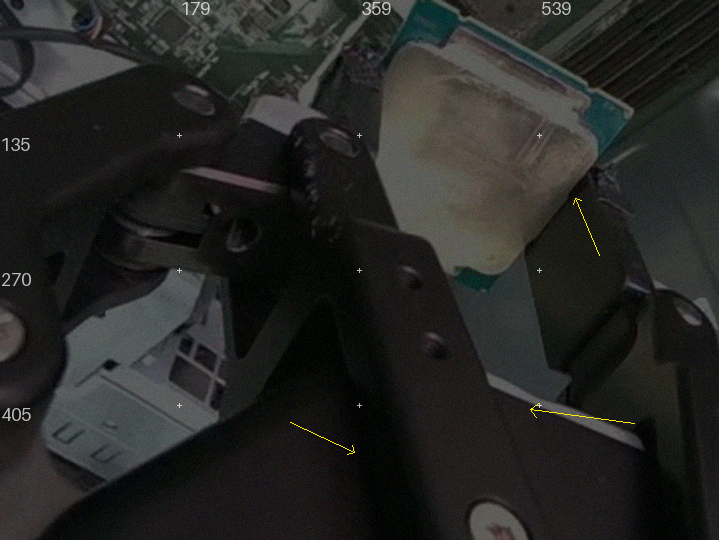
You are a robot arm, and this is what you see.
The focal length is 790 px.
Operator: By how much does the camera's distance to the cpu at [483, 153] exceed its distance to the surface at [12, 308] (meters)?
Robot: Measured from the camera, the cpu at [483, 153] sits behind the surface at [12, 308] by 0.076 metres.
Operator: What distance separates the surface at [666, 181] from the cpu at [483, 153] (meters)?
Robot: Taking depth into account, the surface at [666, 181] and the cpu at [483, 153] are 0.180 metres apart.
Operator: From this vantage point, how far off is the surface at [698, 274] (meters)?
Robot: From where the picture was taken, the surface at [698, 274] is about 0.256 metres away.
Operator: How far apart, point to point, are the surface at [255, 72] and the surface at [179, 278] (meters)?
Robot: The Euclidean distance from the surface at [255, 72] to the surface at [179, 278] measures 0.092 metres.
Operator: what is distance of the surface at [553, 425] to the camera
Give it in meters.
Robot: The z-distance from the camera to the surface at [553, 425] is 0.087 metres.
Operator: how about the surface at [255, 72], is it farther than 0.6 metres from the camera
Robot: No.
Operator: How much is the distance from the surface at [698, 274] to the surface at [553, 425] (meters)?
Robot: The segment joining the surface at [698, 274] and the surface at [553, 425] has a length of 0.192 metres.
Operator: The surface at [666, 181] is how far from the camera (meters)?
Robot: Measured from the camera, the surface at [666, 181] is 0.294 metres away.
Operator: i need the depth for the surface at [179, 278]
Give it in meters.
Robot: The surface at [179, 278] has a depth from the camera of 0.289 metres.
